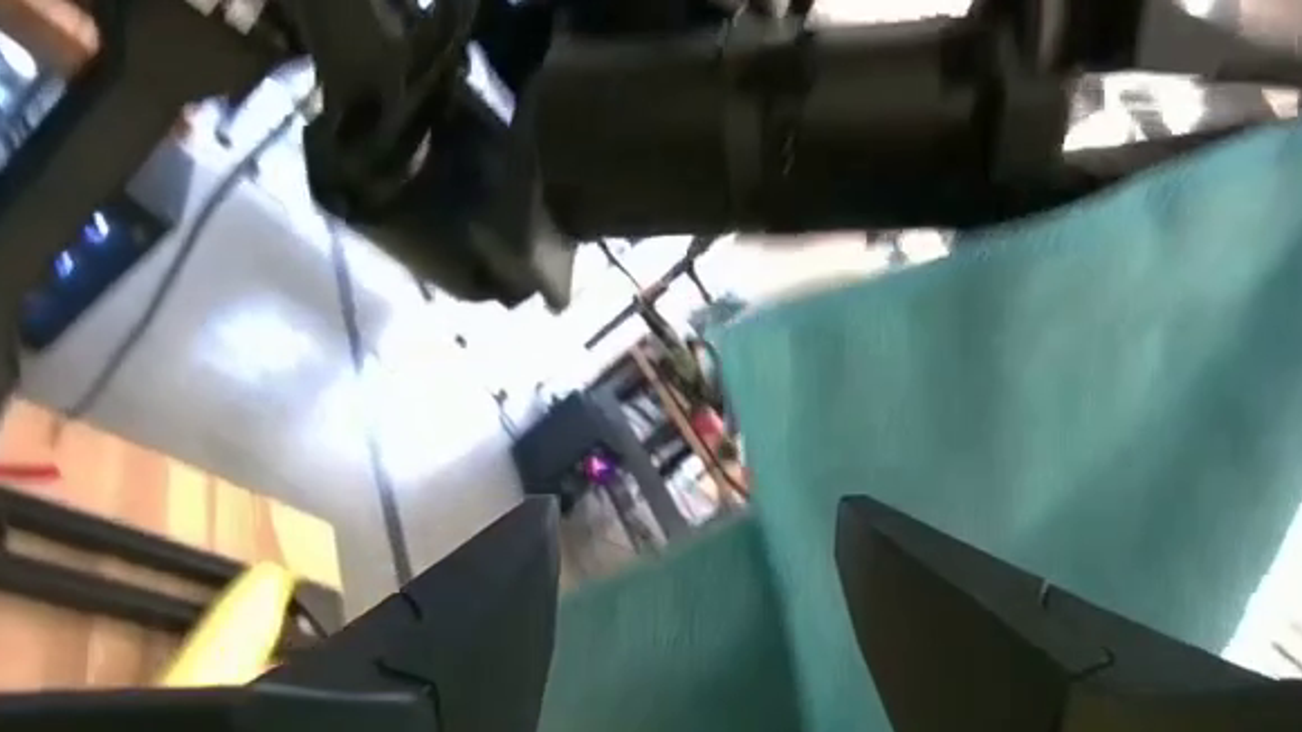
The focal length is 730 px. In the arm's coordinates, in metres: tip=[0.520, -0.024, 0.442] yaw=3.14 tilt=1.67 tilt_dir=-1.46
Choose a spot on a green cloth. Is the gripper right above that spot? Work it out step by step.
Green cloth: at (1071, 389)
Going straight down, the gripper lands: below the image
Offset right in the image ≈ 0.047 m
Offset up in the image ≈ 0.054 m
Image right, in the arm's axes = (cos(yaw), sin(yaw)) = (cos(3.14), sin(3.14)) = (-1.000, 0.002)
Image up, in the arm's axes = (-sin(yaw), cos(yaw)) = (-0.002, -1.000)
Move = offset right × image right + offset up × image up = 0.047 × (-1.000, 0.002) + 0.054 × (-0.002, -1.000) = (-0.047, -0.054) m
New position = tip + move = (0.520, -0.024) + (-0.047, -0.054) = (0.473, -0.078) m
Distance to move = √((-0.047)² + (-0.054)²) = 0.072 m
Lined up (within 0.02 m)? 0.072 ≥ 0.02, so no
